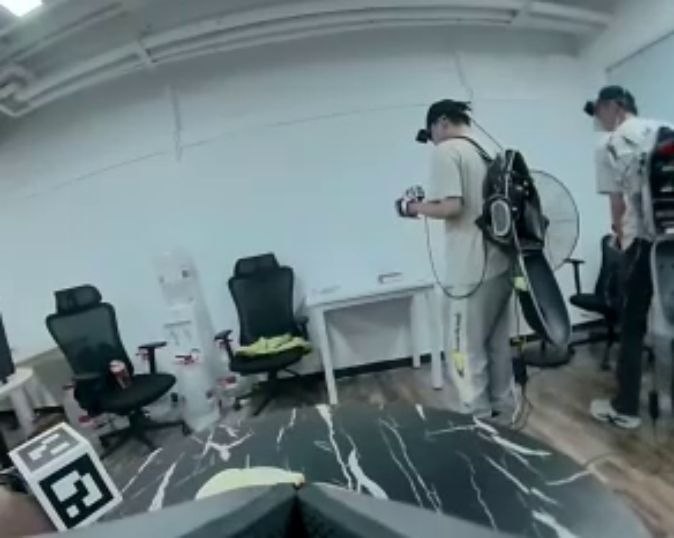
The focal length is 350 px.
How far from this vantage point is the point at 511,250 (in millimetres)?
1473

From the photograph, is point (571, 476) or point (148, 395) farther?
point (148, 395)

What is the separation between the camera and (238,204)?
267.7 cm

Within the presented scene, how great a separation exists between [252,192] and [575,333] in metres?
2.955

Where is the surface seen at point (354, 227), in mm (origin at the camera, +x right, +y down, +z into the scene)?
(137, -326, 2753)

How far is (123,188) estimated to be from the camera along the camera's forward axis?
2.587 meters

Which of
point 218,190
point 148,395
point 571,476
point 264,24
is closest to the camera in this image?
point 571,476

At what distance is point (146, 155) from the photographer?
2607 mm

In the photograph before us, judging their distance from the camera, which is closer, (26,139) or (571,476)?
(571,476)

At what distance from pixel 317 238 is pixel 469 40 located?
2.237m

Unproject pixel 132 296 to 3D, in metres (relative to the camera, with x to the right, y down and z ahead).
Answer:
(-1.682, 0.194, 2.593)

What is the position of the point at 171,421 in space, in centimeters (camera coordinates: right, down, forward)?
(-113.0, 103.4, 208.3)

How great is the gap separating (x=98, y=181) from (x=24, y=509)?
3.115 metres

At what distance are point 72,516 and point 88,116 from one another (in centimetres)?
342.8

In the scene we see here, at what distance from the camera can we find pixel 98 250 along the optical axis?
8.413ft

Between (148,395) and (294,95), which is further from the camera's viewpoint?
(294,95)

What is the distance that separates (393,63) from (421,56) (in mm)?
257

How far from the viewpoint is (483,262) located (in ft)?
4.944

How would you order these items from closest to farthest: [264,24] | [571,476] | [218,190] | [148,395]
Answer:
[571,476], [148,395], [264,24], [218,190]

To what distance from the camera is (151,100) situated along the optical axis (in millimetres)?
2612

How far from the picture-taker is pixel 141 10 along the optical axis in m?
2.330

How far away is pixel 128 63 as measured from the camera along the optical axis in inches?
85.37

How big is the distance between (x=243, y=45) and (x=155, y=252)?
173.4cm
